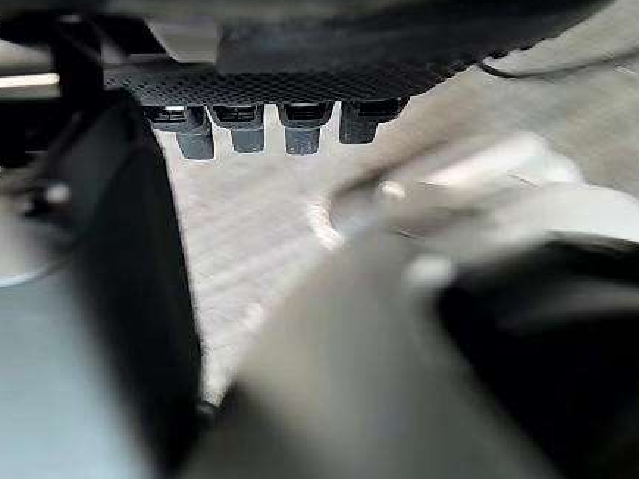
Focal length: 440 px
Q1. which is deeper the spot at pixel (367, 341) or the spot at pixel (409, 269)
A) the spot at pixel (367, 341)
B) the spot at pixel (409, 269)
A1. B

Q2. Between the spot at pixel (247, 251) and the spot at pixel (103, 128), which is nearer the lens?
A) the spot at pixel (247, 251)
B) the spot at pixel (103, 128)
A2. B

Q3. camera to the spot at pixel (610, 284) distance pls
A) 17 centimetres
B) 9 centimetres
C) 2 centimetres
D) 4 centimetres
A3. B

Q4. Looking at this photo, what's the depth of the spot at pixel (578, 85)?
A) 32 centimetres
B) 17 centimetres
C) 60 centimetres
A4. C

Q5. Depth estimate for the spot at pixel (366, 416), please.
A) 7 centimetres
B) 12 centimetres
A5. A

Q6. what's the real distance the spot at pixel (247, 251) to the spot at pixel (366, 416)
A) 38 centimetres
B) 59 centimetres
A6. B

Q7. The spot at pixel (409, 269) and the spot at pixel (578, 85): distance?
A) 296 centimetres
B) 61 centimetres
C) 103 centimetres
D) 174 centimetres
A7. B

